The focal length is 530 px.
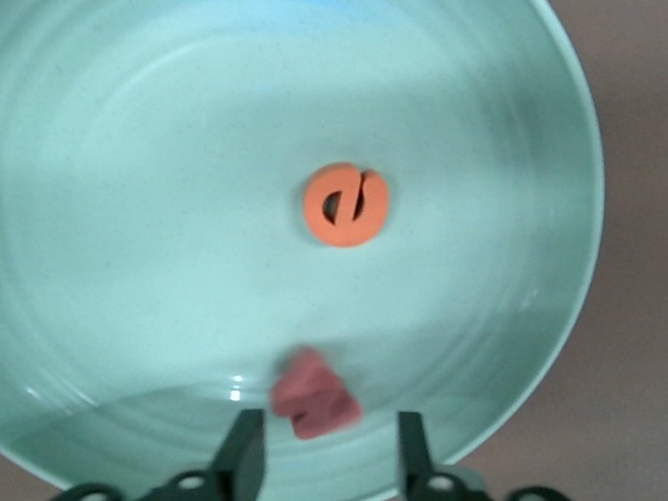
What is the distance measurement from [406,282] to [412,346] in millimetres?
25

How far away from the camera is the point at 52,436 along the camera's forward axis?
0.173m

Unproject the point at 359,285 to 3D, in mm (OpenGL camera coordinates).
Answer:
(9, -12, -178)

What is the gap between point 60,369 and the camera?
0.176 m

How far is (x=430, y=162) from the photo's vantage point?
6.48 inches

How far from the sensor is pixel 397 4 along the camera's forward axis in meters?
0.144

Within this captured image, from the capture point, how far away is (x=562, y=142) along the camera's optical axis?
150 mm

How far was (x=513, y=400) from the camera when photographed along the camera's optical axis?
17.4 centimetres

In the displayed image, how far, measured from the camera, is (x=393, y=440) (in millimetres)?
193

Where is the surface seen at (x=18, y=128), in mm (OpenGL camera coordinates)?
(-86, 33, -149)

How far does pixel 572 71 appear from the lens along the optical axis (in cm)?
13.6

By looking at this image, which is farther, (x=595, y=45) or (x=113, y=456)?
(x=113, y=456)

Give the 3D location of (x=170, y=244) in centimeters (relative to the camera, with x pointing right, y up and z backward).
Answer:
(-5.0, 0.2, -16.7)

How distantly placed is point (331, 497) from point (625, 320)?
13.2 cm

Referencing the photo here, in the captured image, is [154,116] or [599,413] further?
[599,413]

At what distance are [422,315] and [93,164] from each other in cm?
11.4

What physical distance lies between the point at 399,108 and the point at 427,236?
0.043 metres

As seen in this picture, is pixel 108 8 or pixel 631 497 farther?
pixel 631 497

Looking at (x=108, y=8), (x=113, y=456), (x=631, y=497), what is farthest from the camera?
(x=631, y=497)

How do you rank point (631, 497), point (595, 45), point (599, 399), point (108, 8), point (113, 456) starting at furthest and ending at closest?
point (631, 497) → point (599, 399) → point (113, 456) → point (595, 45) → point (108, 8)

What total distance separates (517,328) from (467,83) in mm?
83

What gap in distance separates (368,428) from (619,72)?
151 mm

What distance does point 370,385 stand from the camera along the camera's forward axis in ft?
0.628
